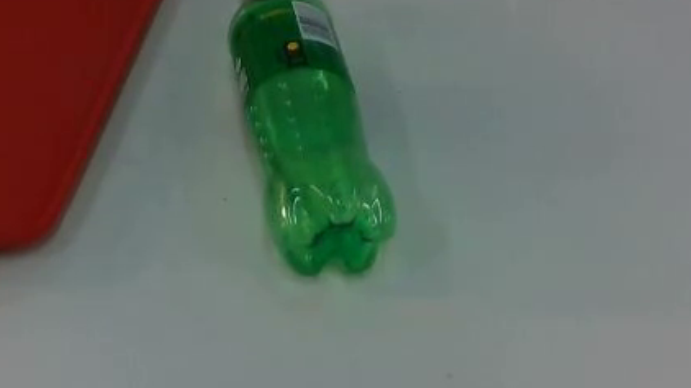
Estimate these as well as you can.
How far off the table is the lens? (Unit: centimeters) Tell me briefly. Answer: It's 38.7 cm up.
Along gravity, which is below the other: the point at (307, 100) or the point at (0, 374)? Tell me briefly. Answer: The point at (0, 374) is lower.
